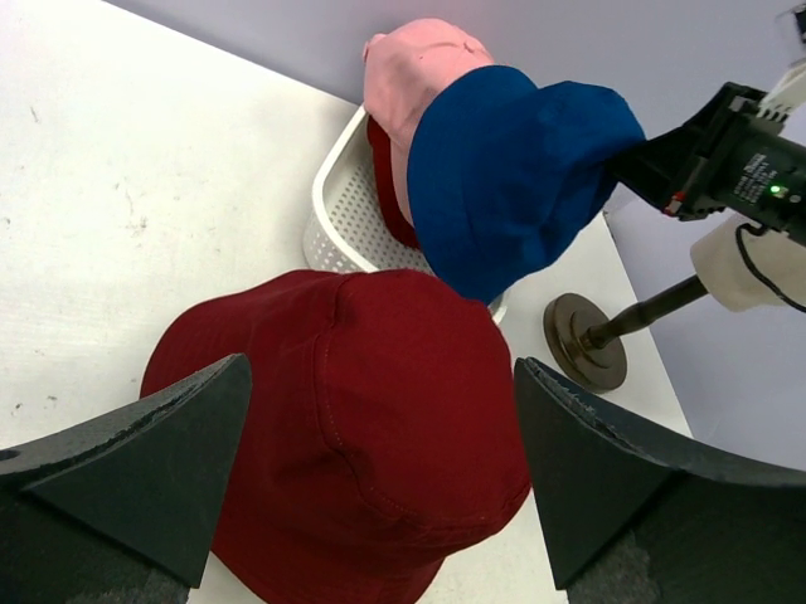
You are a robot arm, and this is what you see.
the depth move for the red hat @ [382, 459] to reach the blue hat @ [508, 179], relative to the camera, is farther
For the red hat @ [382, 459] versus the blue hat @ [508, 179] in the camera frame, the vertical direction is down.
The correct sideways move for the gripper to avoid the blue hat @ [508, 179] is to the left.
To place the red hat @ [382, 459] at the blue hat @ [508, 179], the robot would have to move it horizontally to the right in the image.
